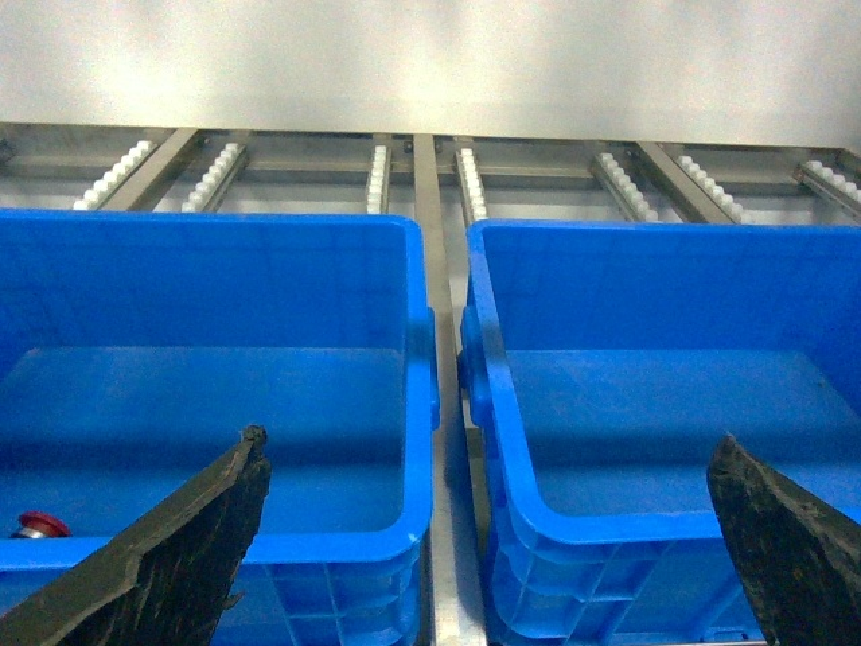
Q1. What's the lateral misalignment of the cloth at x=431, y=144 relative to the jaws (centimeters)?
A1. no cloth in this image

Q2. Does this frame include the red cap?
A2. yes

